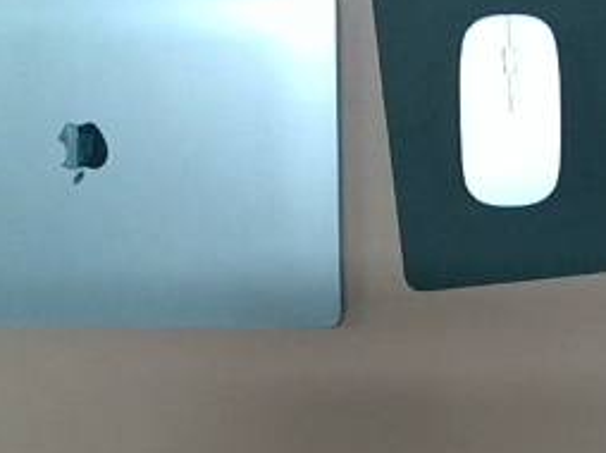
Question: I'd like to know the width of the mouse at (511, 70).
Answer: roughly 5.8 centimeters

Question: How far does the mouse at (511, 70) extend at its longest?
Answer: roughly 11.4 centimeters

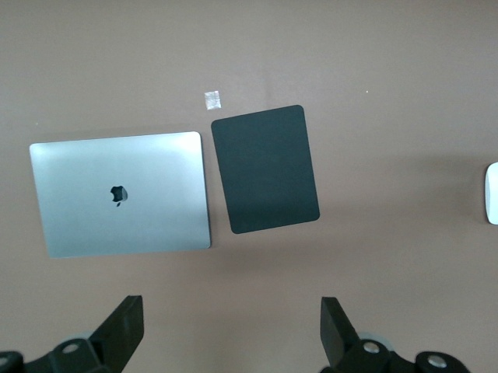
Question: I'd like to know the width of the silver laptop at (117, 194).
Answer: roughly 20.9 centimeters

Question: How far does the silver laptop at (117, 194) extend at its longest?
Answer: roughly 30.4 centimeters

